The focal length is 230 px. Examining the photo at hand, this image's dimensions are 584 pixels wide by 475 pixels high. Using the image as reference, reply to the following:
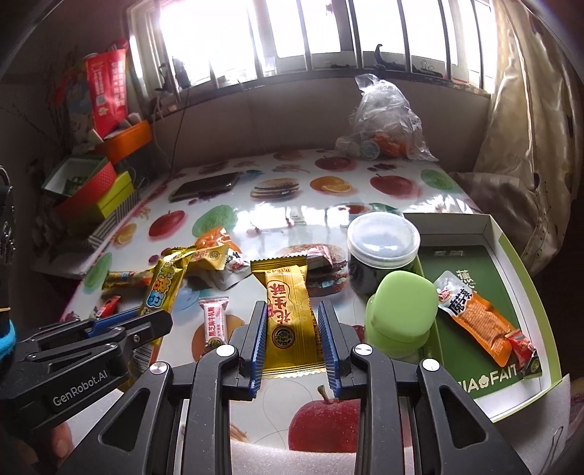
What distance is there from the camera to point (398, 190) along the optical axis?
359 mm

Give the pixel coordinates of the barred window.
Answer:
[292,33]

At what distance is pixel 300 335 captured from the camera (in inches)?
4.18

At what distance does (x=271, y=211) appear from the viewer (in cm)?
36.2

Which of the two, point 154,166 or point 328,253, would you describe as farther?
point 154,166

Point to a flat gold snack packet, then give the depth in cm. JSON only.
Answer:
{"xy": [288, 322], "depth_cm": 11.1}

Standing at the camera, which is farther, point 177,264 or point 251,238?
point 251,238

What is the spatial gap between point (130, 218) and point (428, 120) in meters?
0.859

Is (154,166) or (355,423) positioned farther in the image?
(154,166)

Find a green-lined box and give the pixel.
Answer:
[511,263]

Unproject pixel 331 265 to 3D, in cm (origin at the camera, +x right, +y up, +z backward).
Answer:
(4.8, -1.9, -25.8)

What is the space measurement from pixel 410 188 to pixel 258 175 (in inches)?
12.61

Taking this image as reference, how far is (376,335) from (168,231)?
0.381 m

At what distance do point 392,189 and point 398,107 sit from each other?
0.192 meters

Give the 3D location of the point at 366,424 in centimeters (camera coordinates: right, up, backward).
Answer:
(2.1, -4.9, -4.6)

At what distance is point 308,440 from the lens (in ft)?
0.418

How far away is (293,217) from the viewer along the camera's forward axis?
1.119 feet

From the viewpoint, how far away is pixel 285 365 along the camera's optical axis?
98 mm

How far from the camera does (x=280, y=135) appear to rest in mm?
589

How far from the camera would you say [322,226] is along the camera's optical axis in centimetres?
31.4
